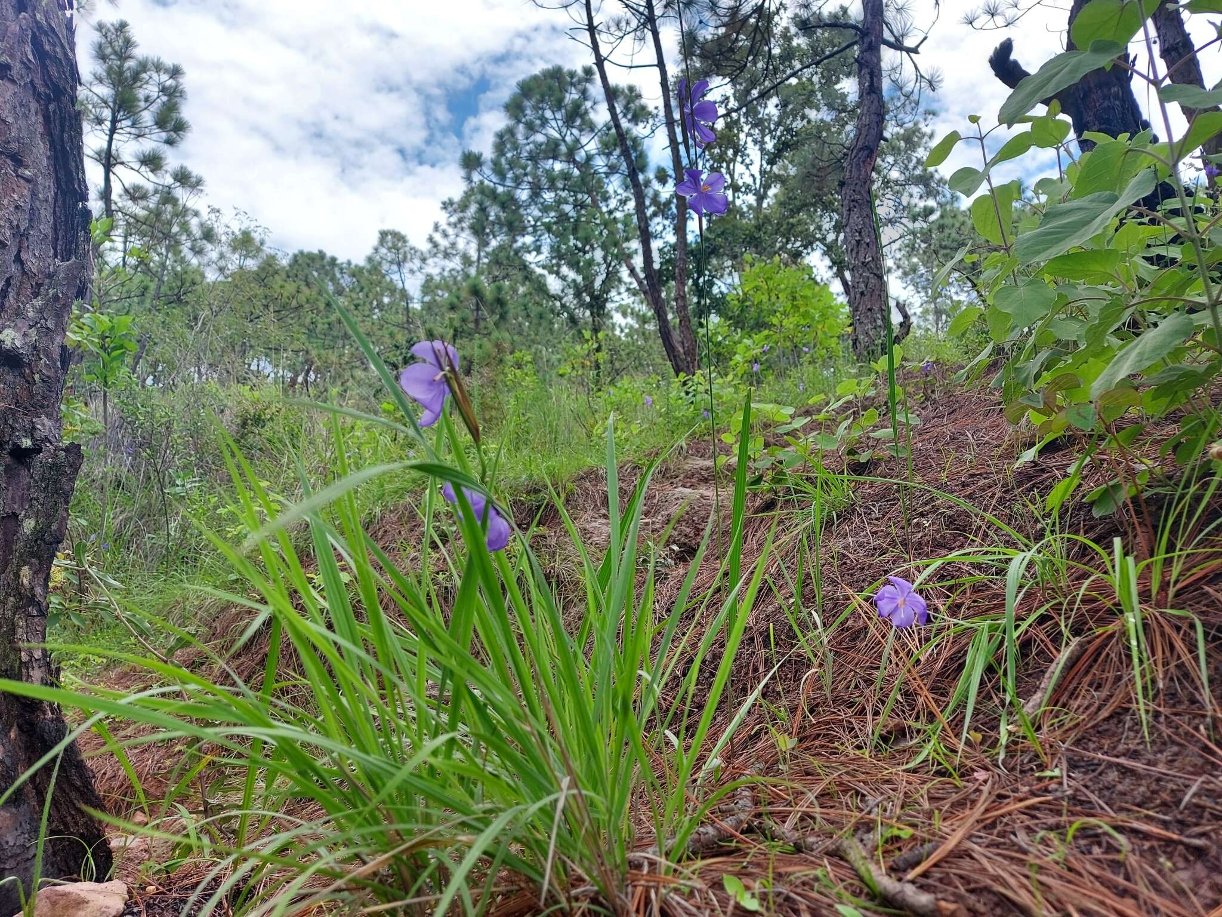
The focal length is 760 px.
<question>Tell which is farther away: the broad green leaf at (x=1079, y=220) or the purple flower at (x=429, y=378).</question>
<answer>The broad green leaf</answer>
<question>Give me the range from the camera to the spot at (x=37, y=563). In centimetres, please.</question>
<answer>69.1 centimetres</answer>
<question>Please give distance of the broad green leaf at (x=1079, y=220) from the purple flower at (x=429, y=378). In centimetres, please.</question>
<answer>51.7 centimetres</answer>
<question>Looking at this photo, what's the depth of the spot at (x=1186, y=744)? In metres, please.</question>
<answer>0.483 metres</answer>
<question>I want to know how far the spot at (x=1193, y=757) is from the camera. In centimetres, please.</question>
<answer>47.4 centimetres</answer>
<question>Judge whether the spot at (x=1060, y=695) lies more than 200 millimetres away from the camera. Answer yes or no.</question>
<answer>Yes</answer>
